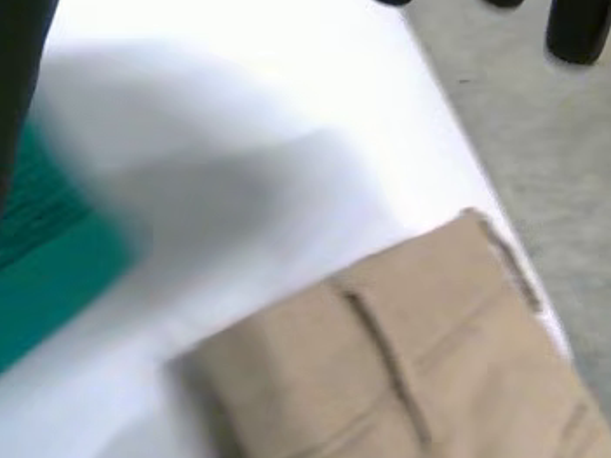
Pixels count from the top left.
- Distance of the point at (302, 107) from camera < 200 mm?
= No
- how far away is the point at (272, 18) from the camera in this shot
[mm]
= 336
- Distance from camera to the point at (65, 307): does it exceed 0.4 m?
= No
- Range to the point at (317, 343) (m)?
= 0.176
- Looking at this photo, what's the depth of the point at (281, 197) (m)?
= 0.281
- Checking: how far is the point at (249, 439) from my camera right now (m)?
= 0.169
